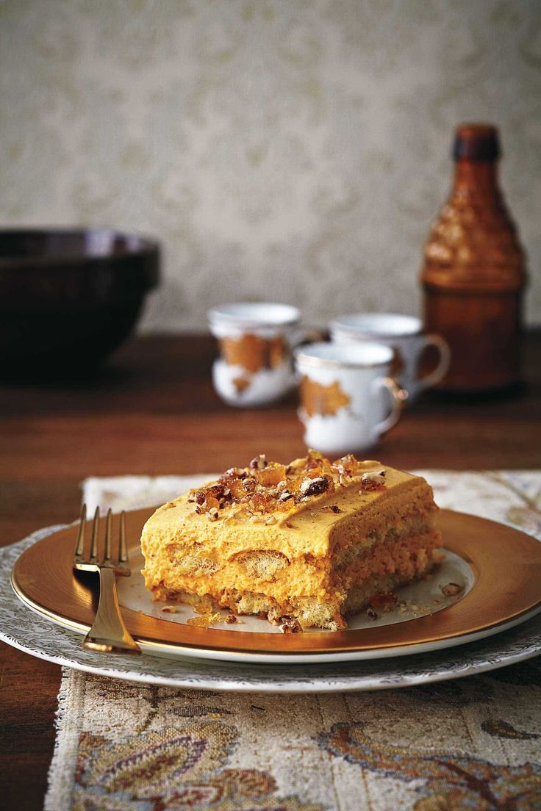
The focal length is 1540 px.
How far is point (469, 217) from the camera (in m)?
1.021
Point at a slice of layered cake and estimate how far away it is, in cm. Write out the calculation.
Position in the image: (295, 538)
Opposite edges: (143, 553), (433, 524)
Apparent span = sqrt((433 - 143)**2 + (553 - 524)**2) = 291 px
Actual span ~ 12.2 cm
Distance from the camera = focal length * actual span / apparent span = 1540 * 12.2 / 291 = 64.6 cm
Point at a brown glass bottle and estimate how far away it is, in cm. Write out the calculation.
Position in the image: (475, 270)
Opposite edges: (472, 124), (479, 389)
Apparent span = sqrt((479 - 472)**2 + (389 - 124)**2) = 265 px
Actual span ~ 17.6 cm
Distance from the camera = focal length * actual span / apparent span = 1540 * 17.6 / 265 = 102.3 cm
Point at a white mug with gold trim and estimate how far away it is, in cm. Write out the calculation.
Position in the image: (400, 343)
Opposite edges: (339, 316), (445, 372)
Apparent span = sqrt((445 - 339)**2 + (372 - 316)**2) = 120 px
Actual span ~ 7.9 cm
Distance from the camera = focal length * actual span / apparent span = 1540 * 7.9 / 120 = 101.4 cm
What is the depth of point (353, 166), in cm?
123.7
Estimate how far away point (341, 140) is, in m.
1.229
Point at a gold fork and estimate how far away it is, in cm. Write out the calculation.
Position in the image: (109, 599)
Opposite edges: (97, 507), (114, 652)
Apparent span = sqrt((114 - 97)**2 + (652 - 507)**2) = 146 px
Actual span ~ 5.9 cm
Distance from the camera = focal length * actual span / apparent span = 1540 * 5.9 / 146 = 62.2 cm
